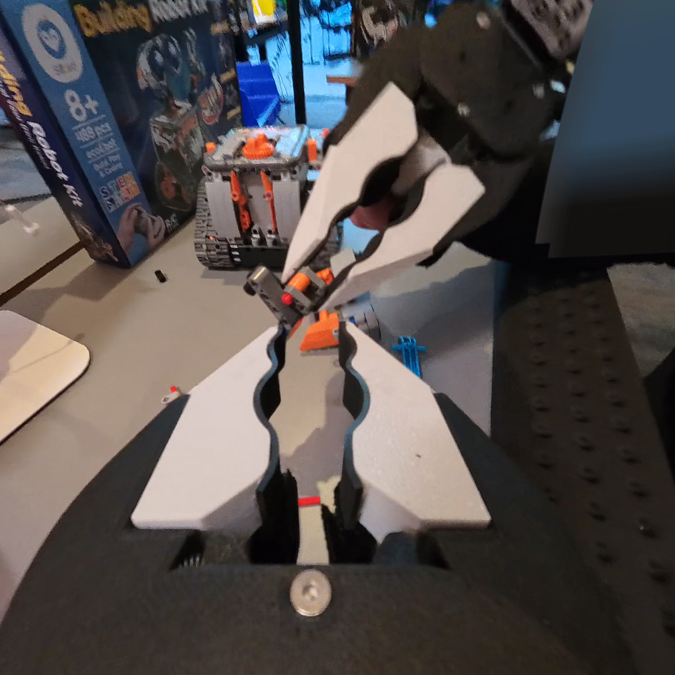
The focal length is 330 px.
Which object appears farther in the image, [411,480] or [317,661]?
[411,480]

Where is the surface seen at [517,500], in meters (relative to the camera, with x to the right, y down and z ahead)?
(0.035, 0.032, 0.067)

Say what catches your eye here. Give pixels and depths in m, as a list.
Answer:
- table (131, 342): 0.306 m
- small grey-orange assembly (290, 291): 0.146 m

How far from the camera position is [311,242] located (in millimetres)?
153

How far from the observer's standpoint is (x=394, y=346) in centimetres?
29.0

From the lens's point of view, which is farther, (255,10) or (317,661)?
(255,10)

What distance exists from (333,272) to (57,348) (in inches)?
10.64

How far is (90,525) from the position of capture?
56 mm

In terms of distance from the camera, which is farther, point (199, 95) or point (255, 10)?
point (255, 10)

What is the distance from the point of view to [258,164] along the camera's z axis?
300mm

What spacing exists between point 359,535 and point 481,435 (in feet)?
0.490

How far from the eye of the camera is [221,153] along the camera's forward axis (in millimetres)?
314

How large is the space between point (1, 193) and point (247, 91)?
117.56 inches

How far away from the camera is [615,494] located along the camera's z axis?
19.7cm

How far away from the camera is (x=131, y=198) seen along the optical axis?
36.9 centimetres

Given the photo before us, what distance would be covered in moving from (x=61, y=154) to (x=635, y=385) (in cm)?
50.6

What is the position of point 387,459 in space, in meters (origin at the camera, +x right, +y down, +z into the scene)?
(0.011, 0.027, 0.074)

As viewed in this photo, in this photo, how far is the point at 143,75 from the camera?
1.156 feet
